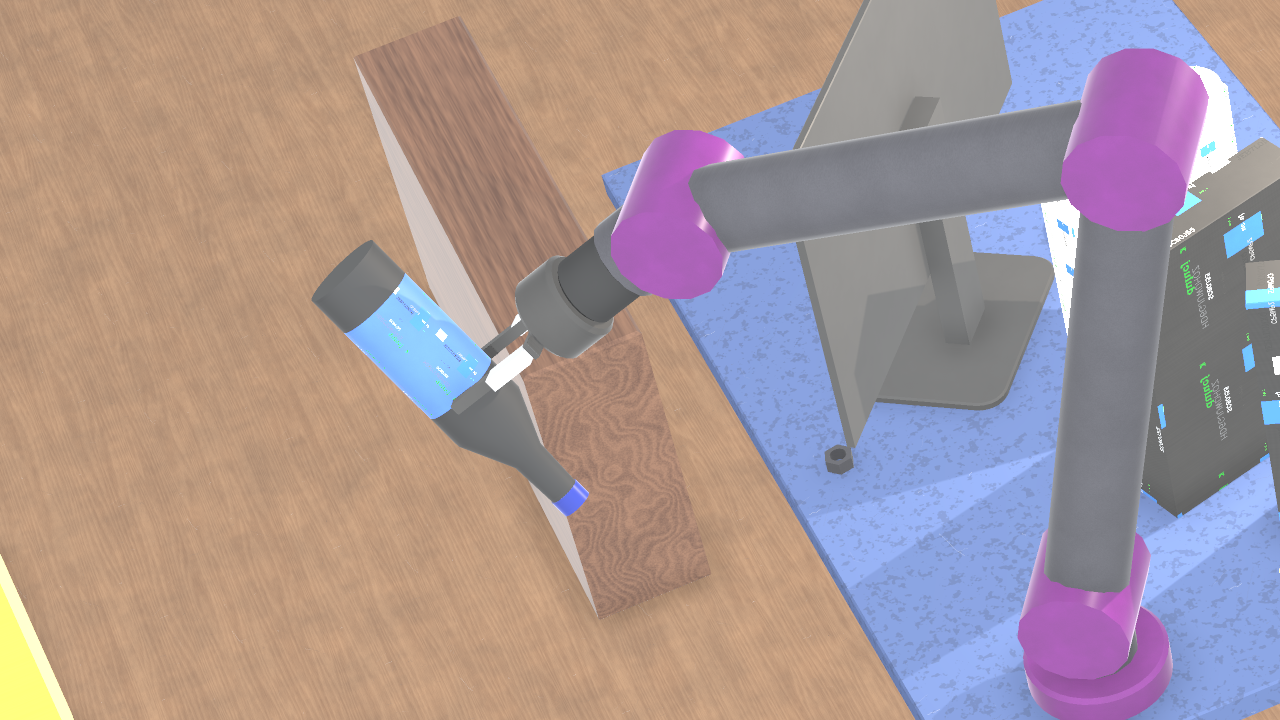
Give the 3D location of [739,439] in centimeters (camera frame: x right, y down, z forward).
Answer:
(12.5, 10.0, 515.8)

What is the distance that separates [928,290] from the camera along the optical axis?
13.568 ft

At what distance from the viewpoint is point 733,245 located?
137.23 inches

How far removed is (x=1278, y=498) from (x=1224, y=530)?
8.2cm

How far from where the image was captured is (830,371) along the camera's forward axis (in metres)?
3.79

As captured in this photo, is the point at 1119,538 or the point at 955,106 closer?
the point at 1119,538

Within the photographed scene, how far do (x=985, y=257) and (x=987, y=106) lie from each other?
0.15m

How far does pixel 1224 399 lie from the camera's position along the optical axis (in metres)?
3.79

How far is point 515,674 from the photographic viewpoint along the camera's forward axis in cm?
493.4

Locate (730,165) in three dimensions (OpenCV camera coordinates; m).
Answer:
(0.076, -0.164, 3.480)

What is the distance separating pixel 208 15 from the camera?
610.2cm

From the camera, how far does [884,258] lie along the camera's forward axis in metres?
3.89

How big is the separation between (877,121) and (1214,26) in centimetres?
182.4

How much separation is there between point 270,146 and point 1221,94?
229.3cm

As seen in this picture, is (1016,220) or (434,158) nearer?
(1016,220)

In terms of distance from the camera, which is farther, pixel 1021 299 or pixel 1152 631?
pixel 1021 299

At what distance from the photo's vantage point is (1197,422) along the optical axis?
3.78 metres

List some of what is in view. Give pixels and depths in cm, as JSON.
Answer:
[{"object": "bottle", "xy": [438, 367], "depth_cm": 362.1}]
